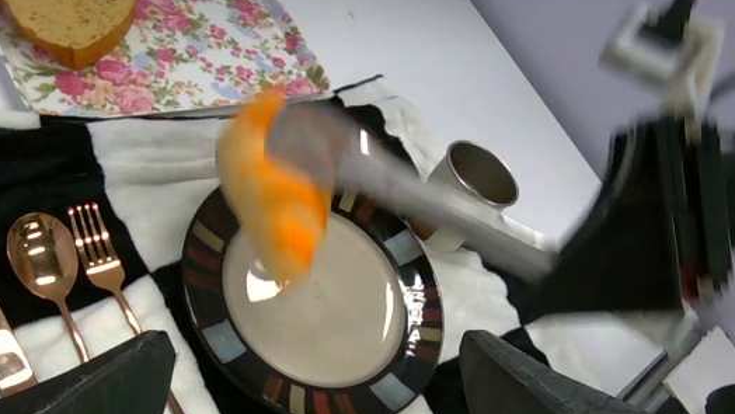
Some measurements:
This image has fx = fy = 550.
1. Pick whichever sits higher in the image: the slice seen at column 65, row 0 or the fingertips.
In the image, the slice seen at column 65, row 0 appears higher than the fingertips.
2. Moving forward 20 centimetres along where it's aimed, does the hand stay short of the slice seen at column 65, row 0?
Yep.
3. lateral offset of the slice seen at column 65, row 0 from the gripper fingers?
About 21.0 centimetres to the left, I think.
